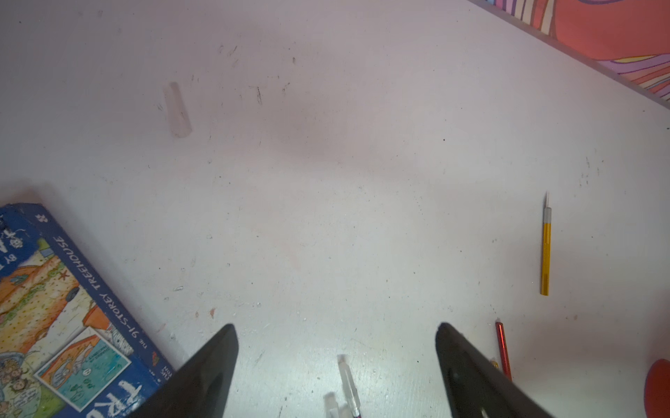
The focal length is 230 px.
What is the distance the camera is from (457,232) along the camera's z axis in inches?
11.45

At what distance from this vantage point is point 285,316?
0.227 metres

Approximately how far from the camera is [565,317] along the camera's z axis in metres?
0.334

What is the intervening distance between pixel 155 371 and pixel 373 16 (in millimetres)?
389

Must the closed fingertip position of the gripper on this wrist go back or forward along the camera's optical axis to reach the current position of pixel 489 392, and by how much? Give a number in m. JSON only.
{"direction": "back", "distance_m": 0.031}

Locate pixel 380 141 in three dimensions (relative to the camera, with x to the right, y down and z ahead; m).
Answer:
(0.052, -0.069, 0.270)

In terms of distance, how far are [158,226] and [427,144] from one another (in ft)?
0.957

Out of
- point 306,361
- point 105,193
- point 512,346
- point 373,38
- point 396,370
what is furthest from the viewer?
point 512,346

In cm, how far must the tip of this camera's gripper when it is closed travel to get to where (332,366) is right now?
17.4

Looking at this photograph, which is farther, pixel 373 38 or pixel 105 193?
pixel 373 38

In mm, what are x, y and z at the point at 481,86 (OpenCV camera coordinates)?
(198, -152, 319)

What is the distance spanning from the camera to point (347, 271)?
0.812 ft

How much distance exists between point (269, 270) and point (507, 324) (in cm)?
31.0

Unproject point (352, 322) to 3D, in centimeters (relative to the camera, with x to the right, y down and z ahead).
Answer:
(1.7, 11.4, 24.5)

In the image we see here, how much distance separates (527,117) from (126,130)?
1.583ft

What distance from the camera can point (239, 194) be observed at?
0.222m

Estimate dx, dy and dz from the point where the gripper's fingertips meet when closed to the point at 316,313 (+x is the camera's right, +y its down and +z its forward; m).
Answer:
(-0.020, 0.051, 0.140)

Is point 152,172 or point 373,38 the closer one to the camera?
point 152,172

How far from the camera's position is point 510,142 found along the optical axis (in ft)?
1.073

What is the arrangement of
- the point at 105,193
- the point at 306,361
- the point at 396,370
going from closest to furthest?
1. the point at 105,193
2. the point at 306,361
3. the point at 396,370

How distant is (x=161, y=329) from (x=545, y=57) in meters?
0.586

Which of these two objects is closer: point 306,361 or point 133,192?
point 133,192

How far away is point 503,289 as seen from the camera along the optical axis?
1.004ft

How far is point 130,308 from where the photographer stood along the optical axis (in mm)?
192

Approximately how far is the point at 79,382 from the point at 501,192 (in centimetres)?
44.9

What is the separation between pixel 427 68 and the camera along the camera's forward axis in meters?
0.296

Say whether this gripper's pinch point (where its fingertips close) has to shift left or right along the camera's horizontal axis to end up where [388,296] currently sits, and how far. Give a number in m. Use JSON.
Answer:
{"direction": "right", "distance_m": 0.058}
